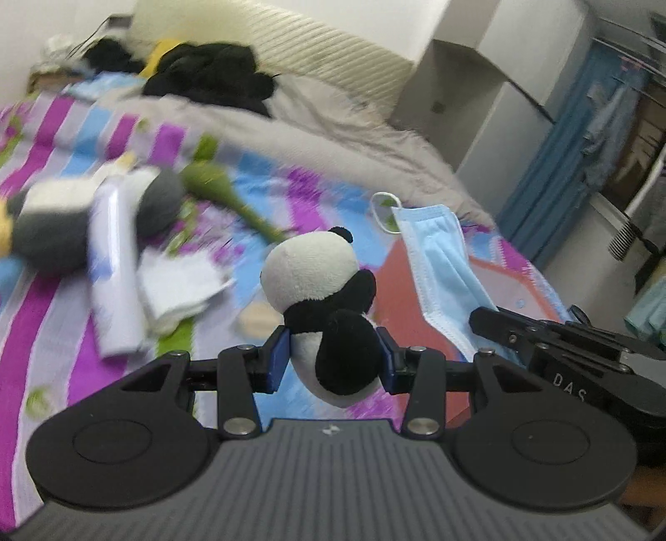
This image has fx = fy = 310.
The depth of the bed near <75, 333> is 10.4 inches.
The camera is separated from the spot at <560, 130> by 72.8 inches.
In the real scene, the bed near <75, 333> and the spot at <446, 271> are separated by 15.6 inches, point to point.
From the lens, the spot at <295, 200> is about 26.3 inches away.
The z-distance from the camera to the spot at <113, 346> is 9.8 inches.
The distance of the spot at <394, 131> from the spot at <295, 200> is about 32.5 inches.
